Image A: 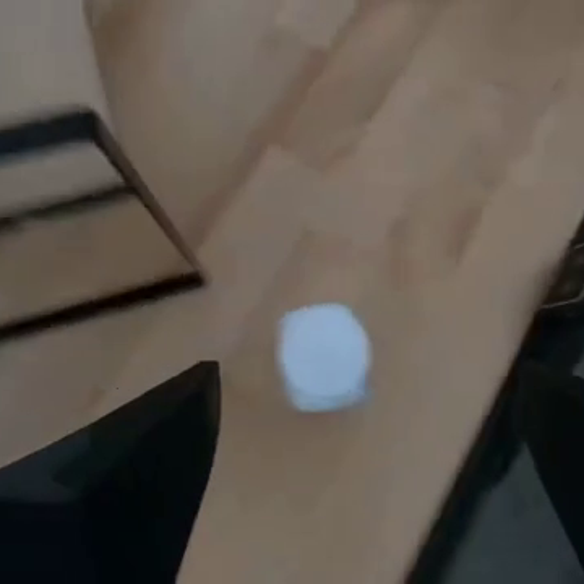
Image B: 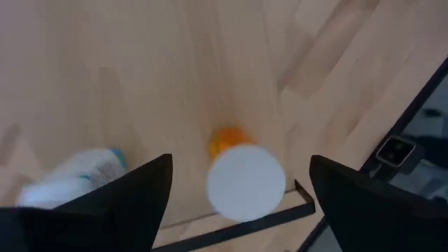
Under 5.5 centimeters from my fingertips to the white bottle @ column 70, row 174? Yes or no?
no
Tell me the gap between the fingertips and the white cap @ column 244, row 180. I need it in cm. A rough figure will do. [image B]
The separation between the fingertips and the white cap @ column 244, row 180 measures 2 centimeters.
